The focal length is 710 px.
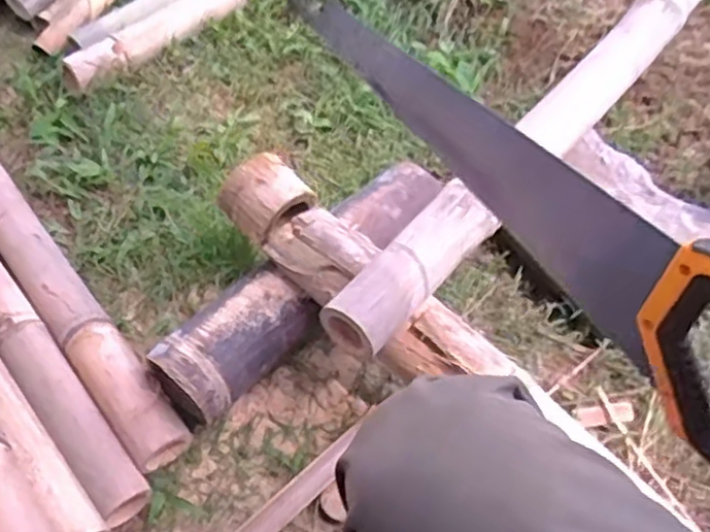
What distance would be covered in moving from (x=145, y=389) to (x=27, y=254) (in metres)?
0.256

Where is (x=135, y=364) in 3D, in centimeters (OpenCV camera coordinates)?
(-24.6, 11.0, 77.1)

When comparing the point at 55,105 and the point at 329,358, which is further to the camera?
the point at 55,105

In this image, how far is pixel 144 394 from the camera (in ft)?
2.463

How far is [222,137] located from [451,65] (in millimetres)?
382

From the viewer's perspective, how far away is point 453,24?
119.4 cm

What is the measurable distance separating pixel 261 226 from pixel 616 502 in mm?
530

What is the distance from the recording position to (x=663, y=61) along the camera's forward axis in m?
1.072

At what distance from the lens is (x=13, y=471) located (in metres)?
0.625

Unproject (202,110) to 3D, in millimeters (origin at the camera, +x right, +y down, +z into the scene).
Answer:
(-244, -245, 1113)

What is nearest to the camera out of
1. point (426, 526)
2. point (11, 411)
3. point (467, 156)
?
point (426, 526)

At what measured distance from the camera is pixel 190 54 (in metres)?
1.175

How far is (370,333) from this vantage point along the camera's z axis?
2.110ft

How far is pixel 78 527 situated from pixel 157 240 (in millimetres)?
396

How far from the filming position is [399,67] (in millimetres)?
609

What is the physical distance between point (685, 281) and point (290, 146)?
2.371 feet

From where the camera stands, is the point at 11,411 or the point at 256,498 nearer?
the point at 11,411

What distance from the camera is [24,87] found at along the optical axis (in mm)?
1102

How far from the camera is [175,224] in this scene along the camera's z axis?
3.045 ft

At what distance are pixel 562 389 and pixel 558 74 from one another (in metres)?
0.504

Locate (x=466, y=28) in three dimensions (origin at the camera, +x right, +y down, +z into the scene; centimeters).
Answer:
(17.7, -38.4, 118.1)

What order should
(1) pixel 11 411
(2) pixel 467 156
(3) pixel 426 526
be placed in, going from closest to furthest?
(3) pixel 426 526 < (2) pixel 467 156 < (1) pixel 11 411

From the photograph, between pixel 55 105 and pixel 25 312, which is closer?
pixel 25 312
